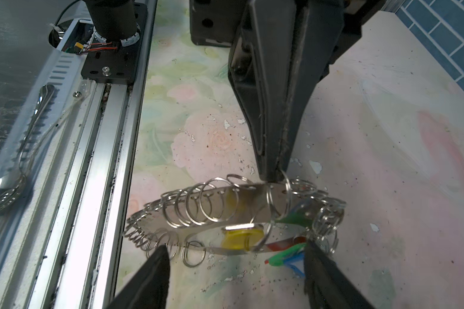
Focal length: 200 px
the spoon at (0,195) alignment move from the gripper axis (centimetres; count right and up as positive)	[-22.2, -4.5]
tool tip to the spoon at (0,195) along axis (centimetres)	9.1
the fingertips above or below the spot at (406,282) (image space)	above
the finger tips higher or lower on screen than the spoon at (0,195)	lower
